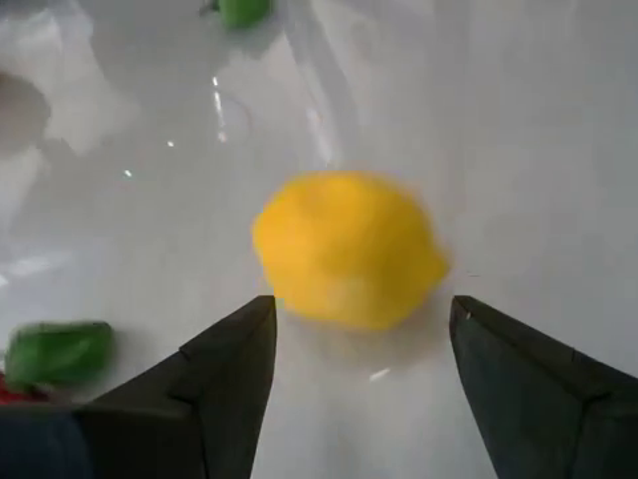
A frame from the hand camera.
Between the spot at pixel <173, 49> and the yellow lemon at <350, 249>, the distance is 23 cm.
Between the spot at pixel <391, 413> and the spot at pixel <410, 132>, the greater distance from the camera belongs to the spot at pixel <410, 132>.
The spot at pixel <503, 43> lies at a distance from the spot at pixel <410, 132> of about 7 cm.
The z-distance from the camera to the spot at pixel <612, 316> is 14 cm.
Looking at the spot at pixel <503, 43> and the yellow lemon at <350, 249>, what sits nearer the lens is the yellow lemon at <350, 249>.
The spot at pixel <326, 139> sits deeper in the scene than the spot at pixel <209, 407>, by 15 cm.
